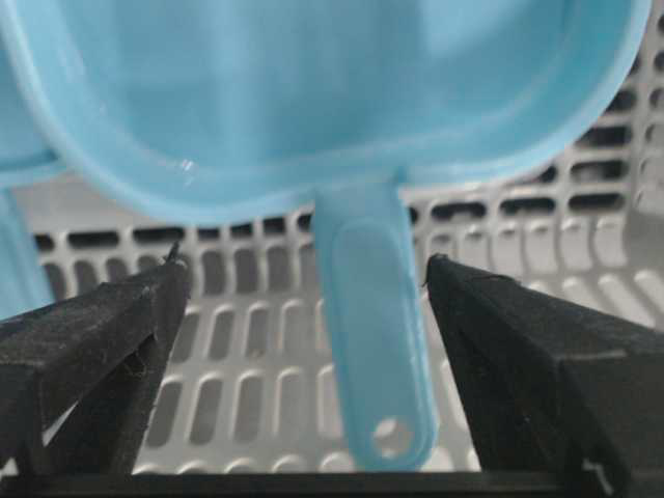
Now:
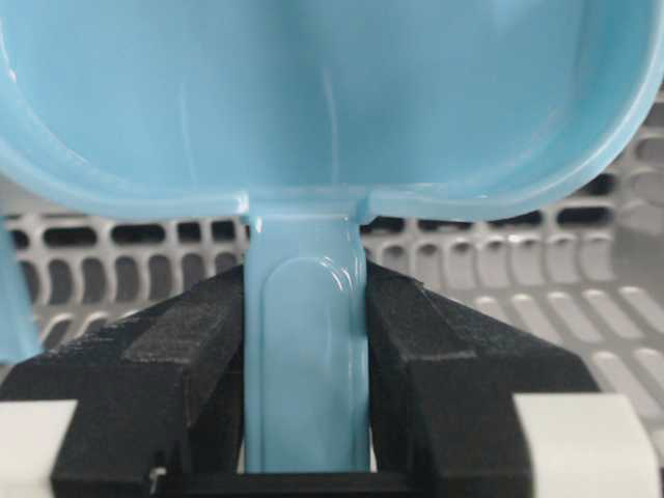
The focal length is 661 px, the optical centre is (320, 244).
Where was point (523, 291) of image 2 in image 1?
[538, 277]
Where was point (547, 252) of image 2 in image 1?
[560, 239]
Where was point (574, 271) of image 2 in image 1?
[587, 257]
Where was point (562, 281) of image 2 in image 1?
[576, 268]
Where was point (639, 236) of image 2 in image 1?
[652, 220]
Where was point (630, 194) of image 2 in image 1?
[640, 178]
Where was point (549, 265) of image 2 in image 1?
[562, 251]
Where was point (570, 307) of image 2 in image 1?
[584, 294]
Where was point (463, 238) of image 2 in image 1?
[476, 226]
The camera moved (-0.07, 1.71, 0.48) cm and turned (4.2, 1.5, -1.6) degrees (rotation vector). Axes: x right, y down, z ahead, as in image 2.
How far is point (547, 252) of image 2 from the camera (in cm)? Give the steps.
Match in image 1: (560, 239)
Lens distortion: small
Corrected for the turn = (560, 239) rotated by (-4.2, -1.5, 1.6) degrees = (541, 294)
Parallax in y = 294 − 252 = 42 px
Pixels from centre = 294 − 244 = 50 px
Depth = (focal length × move down − pixels from centre × move ahead) / parallax = (661 × 1.71 − 50 × 0.48) / 42 = (1130.31 − 24) / 42 = 1106.31 / 42 = 26.3 cm
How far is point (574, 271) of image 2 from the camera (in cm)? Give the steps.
Match in image 1: (587, 257)
Lens distortion: small
Corrected for the turn = (587, 257) rotated by (-4.2, -1.5, 1.6) degrees = (567, 312)
Parallax in y = 312 − 271 = 41 px
Pixels from centre = 312 − 244 = 68 px
Depth = (focal length × move down − pixels from centre × move ahead) / parallax = (661 × 1.71 − 68 × 0.48) / 41 = (1130.31 − 32.64) / 41 = 1097.67 / 41 = 26.8 cm
